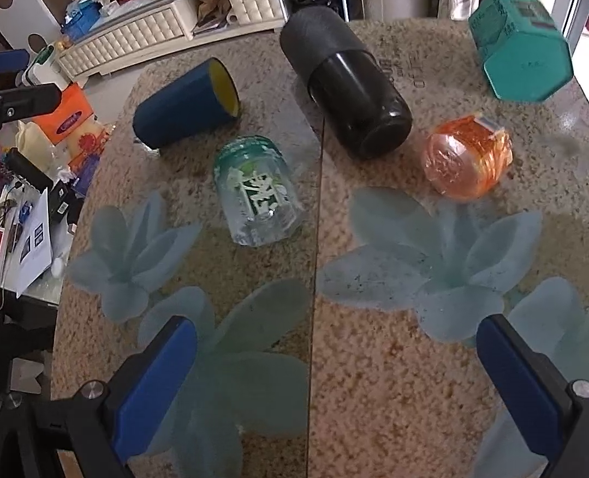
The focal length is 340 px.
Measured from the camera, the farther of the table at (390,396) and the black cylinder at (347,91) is the black cylinder.
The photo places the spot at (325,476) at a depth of 213 millimetres.
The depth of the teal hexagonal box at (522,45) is 217 millimetres.
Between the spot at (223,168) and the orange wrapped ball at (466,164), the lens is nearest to the orange wrapped ball at (466,164).
